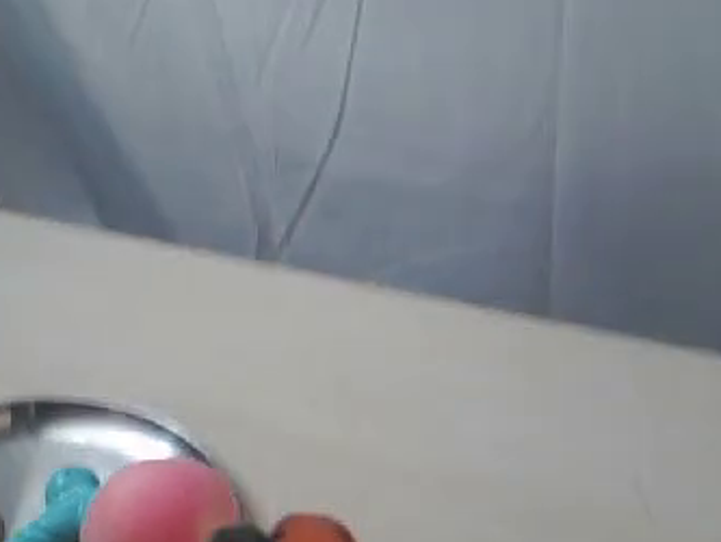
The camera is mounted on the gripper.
What depth would a depth sensor at the camera report for the spot at (501, 202) in mm? A rough figure will do. Digits only. -> 837
Let me know the depth of the spot at (154, 105). [mm] A rough figure will do. Digits only. -> 948
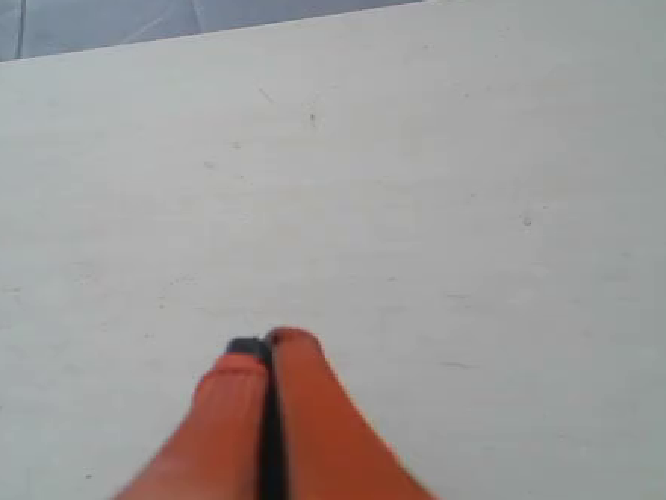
What depth would a depth sensor at the camera report for the spot at (529, 102) in mm? A rough figure will do. Digits only. -> 493
Let me know the depth of the spot at (607, 87). [mm] A rough figure will do. Digits only. -> 493
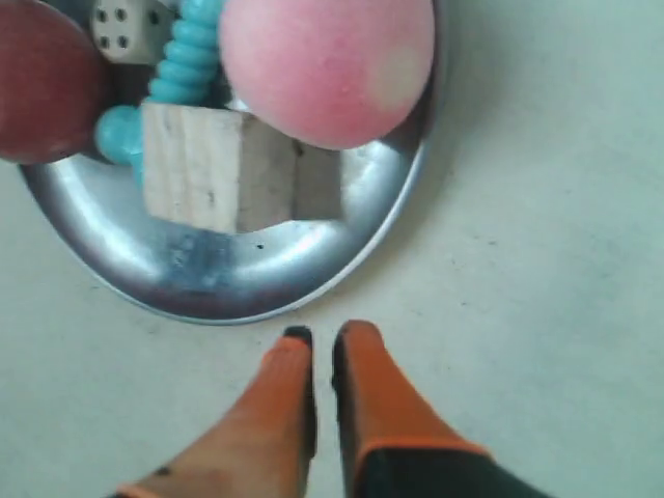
What depth would a depth sensor at the camera report for the spot at (187, 309) in mm? A rough figure will do. Digits only. -> 278
Let me know the depth of the spot at (229, 21). [mm] A rough figure will do. Digits only. -> 176
